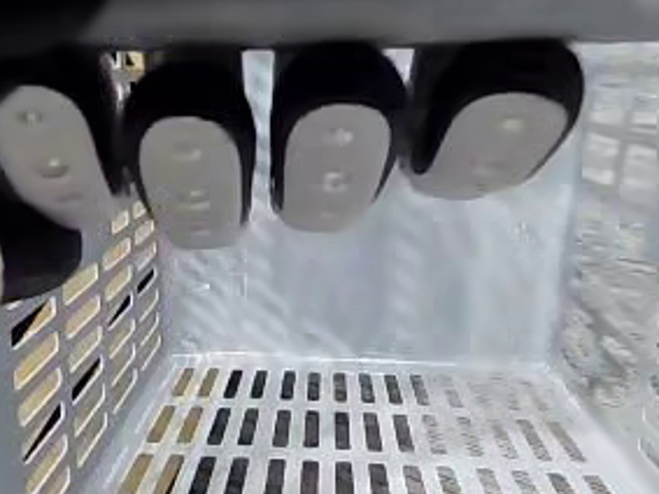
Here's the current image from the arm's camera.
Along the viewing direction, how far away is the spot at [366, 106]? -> That's 7.7 centimeters.
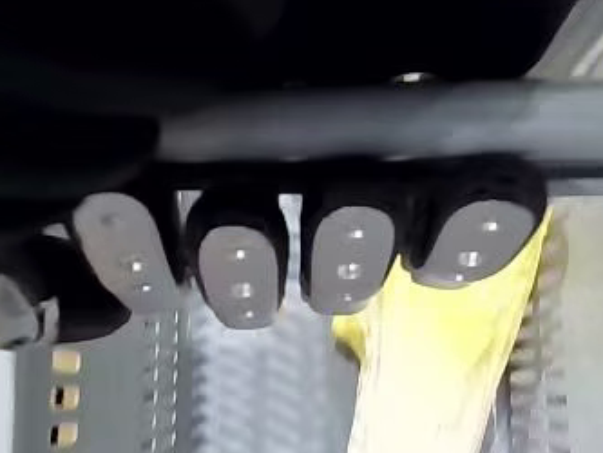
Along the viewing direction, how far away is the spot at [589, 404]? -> That's 23.5 centimeters.
